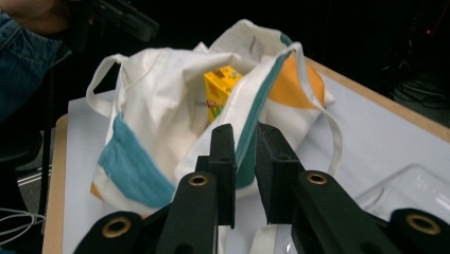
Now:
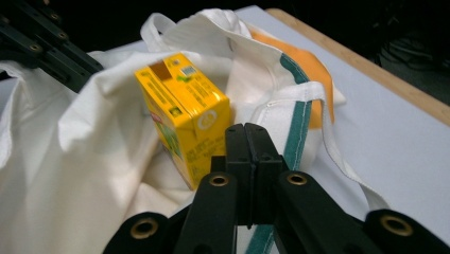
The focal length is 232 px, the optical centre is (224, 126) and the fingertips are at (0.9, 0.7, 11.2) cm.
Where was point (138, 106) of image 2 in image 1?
[194, 97]
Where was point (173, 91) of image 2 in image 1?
[226, 82]
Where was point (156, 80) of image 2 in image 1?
[216, 78]
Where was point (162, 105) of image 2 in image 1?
[221, 87]
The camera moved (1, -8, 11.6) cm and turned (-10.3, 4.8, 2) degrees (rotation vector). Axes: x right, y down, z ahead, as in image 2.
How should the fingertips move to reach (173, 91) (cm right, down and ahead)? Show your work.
Match in image 1: (226, 82)
Lens distortion: small
With the camera's turn undone = (226, 82) rotated by (10.3, -4.8, -2) degrees = (204, 37)
Shift in y = 37 - 91 = -54 px
Pixels from centre = 37 - 126 = -89 px
Depth = (focal length * move down - pixels from centre * move ahead) / shift = (232 * (-8) - (-89) * 11.6) / (-54) = (-1856 - (-1032.4)) / (-54) = -823.6 / (-54) = 15.3 cm
Right of the camera = (x - centre x) * depth / focal length = (173 - 224) * 15.3 / 232 = -3.4 cm
Down from the camera = (y - centre y) * depth / focal length = (91 - 126) * 15.3 / 232 = -2.3 cm
Offset = (right, down, depth) - fingertips = (-3.4, -2.3, 15.3) - (0.9, 0.7, 11.2) = (-4.3, -3.0, 4.1) cm
Would the fingertips close on that exact spot? no
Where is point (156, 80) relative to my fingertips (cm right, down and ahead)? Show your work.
Match in image 1: (216, 78)
Lens distortion: small
With the camera's turn undone = (216, 78) rotated by (10.3, -4.8, -2) degrees = (193, 32)
Shift in y = 32 - 80 = -48 px
Pixels from centre = 32 - 126 = -94 px
Depth = (focal length * move down - pixels from centre * move ahead) / shift = (232 * (-8) - (-94) * 11.6) / (-48) = (-1856 - (-1090.4)) / (-48) = -765.6 / (-48) = 16.0 cm
Right of the camera = (x - centre x) * depth / focal length = (156 - 224) * 16.0 / 232 = -4.7 cm
Down from the camera = (y - centre y) * depth / focal length = (80 - 126) * 16.0 / 232 = -3.2 cm
Offset = (right, down, depth) - fingertips = (-4.7, -3.2, 16.0) - (0.9, 0.7, 11.2) = (-5.6, -3.9, 4.8) cm
Would the fingertips close on that exact spot? no
